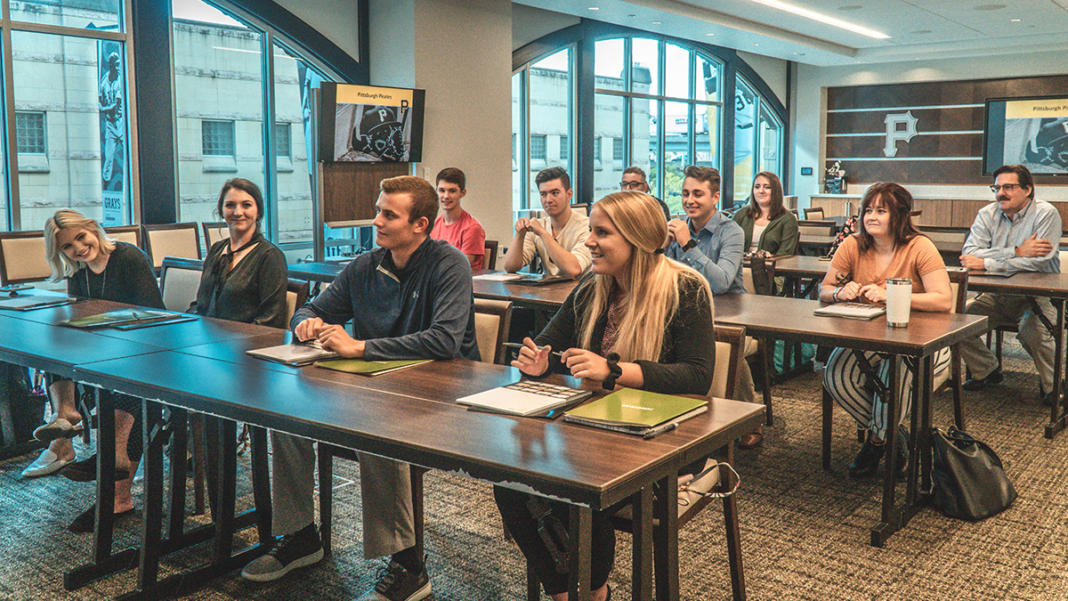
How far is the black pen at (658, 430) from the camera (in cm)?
181.9
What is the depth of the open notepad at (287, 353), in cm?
260.9
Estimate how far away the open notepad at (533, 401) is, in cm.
207.2
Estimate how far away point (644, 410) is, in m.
1.942
